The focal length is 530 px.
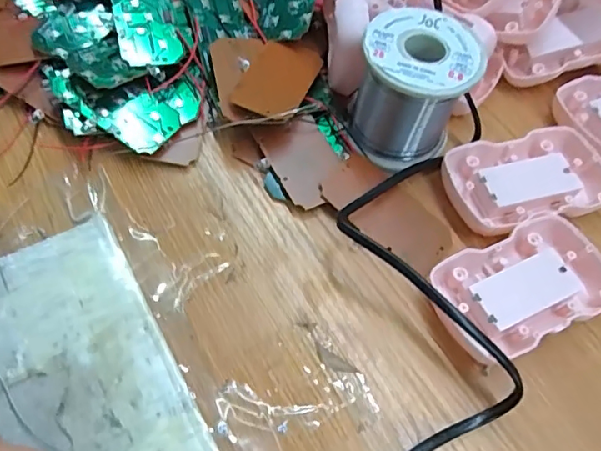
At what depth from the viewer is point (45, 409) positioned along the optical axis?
0.729 feet

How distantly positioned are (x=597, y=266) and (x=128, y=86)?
270mm

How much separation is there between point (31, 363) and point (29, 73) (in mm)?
175

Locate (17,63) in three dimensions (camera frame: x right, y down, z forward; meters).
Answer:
(-0.169, -0.097, 0.309)

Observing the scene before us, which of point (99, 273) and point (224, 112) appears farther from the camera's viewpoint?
point (224, 112)

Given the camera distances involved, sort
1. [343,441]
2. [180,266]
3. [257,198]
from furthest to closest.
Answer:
[257,198], [180,266], [343,441]

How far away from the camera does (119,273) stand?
26.0 centimetres

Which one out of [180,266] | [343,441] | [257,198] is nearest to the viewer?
[343,441]

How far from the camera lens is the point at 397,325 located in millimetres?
269

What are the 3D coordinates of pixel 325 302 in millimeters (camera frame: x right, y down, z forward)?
(12, 39, 269)

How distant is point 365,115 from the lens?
0.317 meters

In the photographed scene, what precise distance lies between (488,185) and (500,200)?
1.0cm

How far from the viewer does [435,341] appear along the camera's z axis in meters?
0.268

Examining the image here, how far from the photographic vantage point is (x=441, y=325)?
27.0 centimetres

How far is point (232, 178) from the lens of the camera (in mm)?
304

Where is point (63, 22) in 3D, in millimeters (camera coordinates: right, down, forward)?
(-145, -124, 320)

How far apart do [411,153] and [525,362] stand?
12.9cm

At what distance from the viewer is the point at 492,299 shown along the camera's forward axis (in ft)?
0.865

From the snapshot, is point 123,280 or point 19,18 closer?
point 123,280

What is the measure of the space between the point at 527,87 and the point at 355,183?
0.145m

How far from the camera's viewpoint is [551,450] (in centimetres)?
24.2

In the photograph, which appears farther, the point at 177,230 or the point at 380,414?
the point at 177,230

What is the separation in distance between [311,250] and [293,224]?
1.8 centimetres
